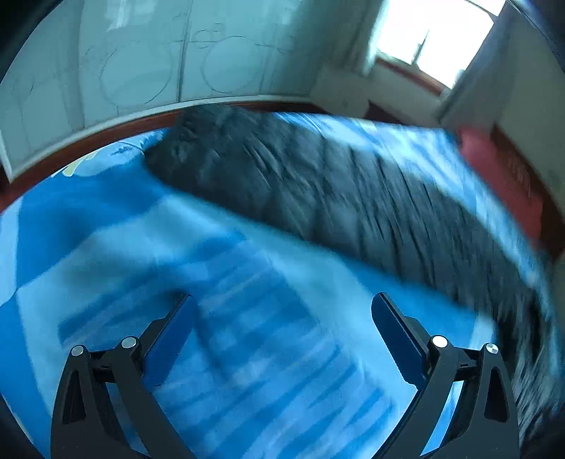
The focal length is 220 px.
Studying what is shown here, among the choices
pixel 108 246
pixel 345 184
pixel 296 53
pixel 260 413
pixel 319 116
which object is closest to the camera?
pixel 260 413

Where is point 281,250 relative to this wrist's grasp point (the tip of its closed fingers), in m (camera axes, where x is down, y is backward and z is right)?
(-0.027, -0.001, -0.001)

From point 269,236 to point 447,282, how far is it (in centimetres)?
16.1

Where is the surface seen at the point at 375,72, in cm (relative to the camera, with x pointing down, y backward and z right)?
(-140.6, -133.3, 79.0)

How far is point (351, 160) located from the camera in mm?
201

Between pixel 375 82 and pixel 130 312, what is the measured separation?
206.5cm

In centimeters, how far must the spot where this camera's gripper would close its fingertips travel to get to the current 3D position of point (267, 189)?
7.0

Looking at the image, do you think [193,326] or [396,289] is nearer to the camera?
[193,326]

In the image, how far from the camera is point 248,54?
4.009ft

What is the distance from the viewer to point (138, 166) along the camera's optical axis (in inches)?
5.44

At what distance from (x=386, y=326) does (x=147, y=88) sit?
1.697m

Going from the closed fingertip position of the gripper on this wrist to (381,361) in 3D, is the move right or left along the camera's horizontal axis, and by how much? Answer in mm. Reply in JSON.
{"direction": "right", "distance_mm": 58}

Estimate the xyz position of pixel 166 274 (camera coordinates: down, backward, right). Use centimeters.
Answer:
(2.0, -10.3, -6.2)

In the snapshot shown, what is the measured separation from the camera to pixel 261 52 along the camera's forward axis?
1.260m

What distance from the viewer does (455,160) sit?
0.655 meters

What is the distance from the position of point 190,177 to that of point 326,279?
0.370 ft

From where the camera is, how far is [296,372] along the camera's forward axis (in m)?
0.091

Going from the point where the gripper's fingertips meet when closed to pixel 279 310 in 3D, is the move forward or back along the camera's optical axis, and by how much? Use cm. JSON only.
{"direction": "back", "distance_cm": 2.2}

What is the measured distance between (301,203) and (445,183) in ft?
1.293

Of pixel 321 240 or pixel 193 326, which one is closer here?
pixel 193 326

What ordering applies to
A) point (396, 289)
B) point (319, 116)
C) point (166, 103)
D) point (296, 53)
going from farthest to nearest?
point (296, 53) > point (166, 103) > point (319, 116) > point (396, 289)

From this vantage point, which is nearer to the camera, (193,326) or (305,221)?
(193,326)

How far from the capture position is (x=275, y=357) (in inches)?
3.68

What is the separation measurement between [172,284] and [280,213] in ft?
0.258

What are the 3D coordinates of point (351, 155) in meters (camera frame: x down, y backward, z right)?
(-0.084, -0.207, 0.071)

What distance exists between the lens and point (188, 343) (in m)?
0.087

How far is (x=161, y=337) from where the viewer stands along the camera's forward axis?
0.069 meters
